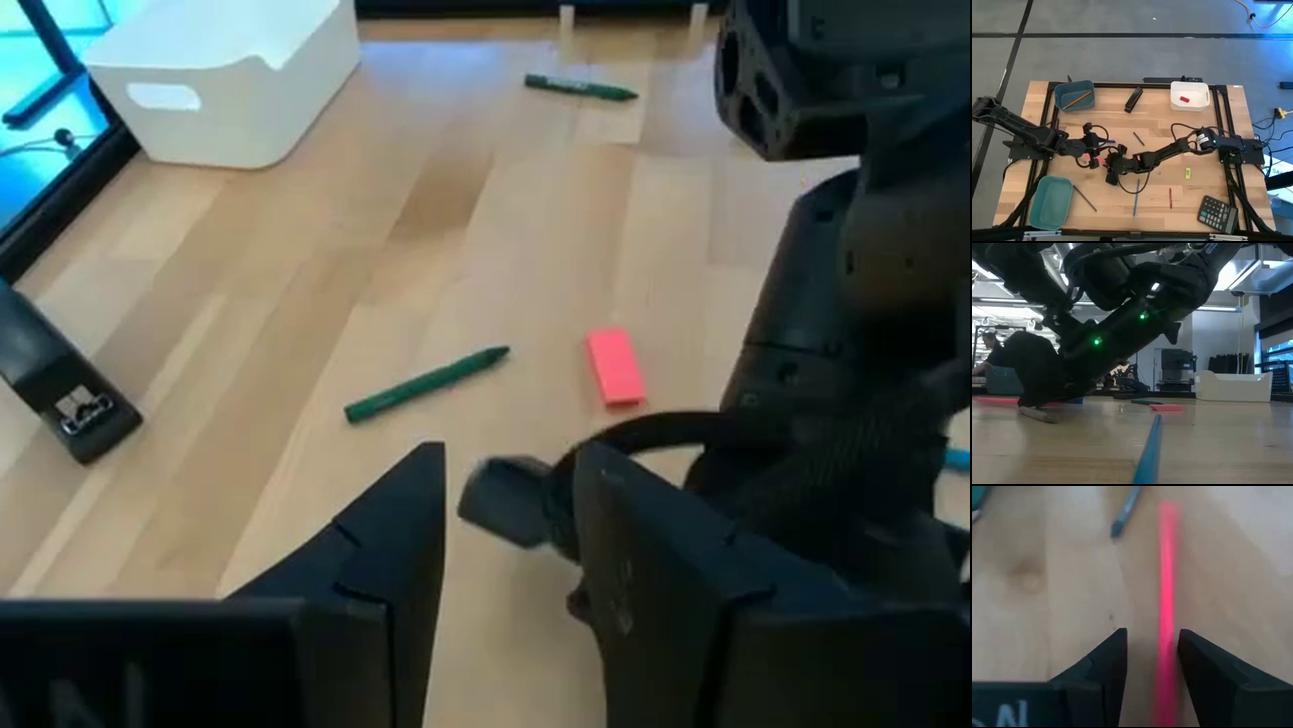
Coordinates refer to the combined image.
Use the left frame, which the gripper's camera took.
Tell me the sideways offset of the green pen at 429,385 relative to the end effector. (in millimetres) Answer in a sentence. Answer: Centering the tool tip on the green pen at 429,385 calls for a sideways translation of 22 millimetres to the left.
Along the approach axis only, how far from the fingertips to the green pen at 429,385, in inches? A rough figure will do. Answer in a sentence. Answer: The remaining forward travel before the fingers are even with the green pen at 429,385 is 8 inches.
